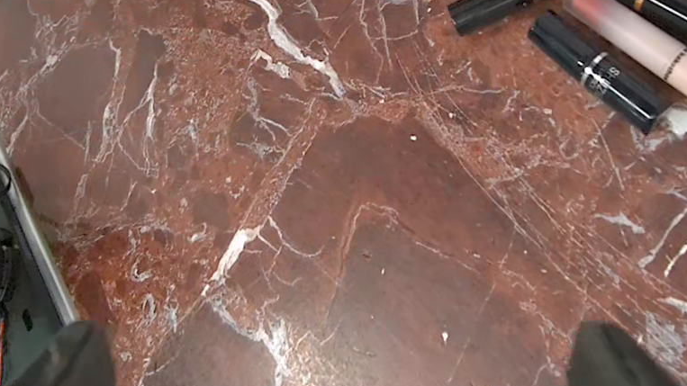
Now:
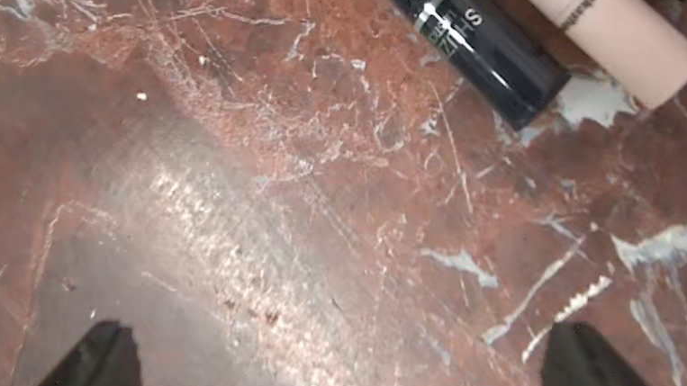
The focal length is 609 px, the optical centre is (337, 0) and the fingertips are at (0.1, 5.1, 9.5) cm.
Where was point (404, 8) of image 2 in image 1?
[573, 75]
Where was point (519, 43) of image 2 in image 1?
[642, 86]
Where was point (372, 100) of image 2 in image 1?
[557, 130]
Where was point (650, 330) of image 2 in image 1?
out of view
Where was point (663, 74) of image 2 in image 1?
out of view
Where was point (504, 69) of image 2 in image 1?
[633, 98]
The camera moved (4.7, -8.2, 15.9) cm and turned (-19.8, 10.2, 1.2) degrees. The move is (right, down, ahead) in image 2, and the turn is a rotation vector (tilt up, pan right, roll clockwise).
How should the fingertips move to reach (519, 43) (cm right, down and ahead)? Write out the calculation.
Same point in image 1: (642, 86)
Lens distortion: small
Without the rotation = (642, 86) rotated by (19.8, -10.2, -1.2) degrees = (518, -131)
Disparity in y = -131 - 43 = -174 px
Pixels from centre = -131 - 0 = -131 px
Depth = (focal length * move down - pixels from centre * move ahead) / disparity = (609 * (-8.2) - (-131) * 15.9) / (-174) = (-4993.8 - (-2082.9)) / (-174) = -2910.9 / (-174) = 16.7 cm
Right of the camera = (x - centre x) * depth / focal length = (519 - 337) * 16.7 / 609 = 5.0 cm
Down from the camera = (y - centre y) * depth / focal length = (43 - 0) * 16.7 / 609 = 1.2 cm
From the fingertips = (right, down, depth) - fingertips = (5.0, 1.2, 16.7) - (0.1, 5.1, 9.5) = (4.9, -3.9, 7.2) cm
Between the fingers? no
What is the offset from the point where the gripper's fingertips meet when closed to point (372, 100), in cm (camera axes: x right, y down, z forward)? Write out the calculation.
Same point in image 1: (557, 130)
Lens distortion: small
Without the rotation = (557, 130) rotated by (19.8, -10.2, -1.2) degrees = (438, -88)
Disparity in y = -88 - 100 = -188 px
Pixels from centre = -88 - 0 = -88 px
Depth = (focal length * move down - pixels from centre * move ahead) / disparity = (609 * (-8.2) - (-88) * 15.9) / (-188) = (-4993.8 - (-1399.2)) / (-188) = -3594.6 / (-188) = 19.1 cm
Right of the camera ~ 1.1 cm
Down from the camera ~ 2.9 cm
From the fingertips = (right, down, depth) - fingertips = (1.1, 2.9, 19.1) - (0.1, 5.1, 9.5) = (1.0, -2.2, 9.6) cm
Between the fingers? no
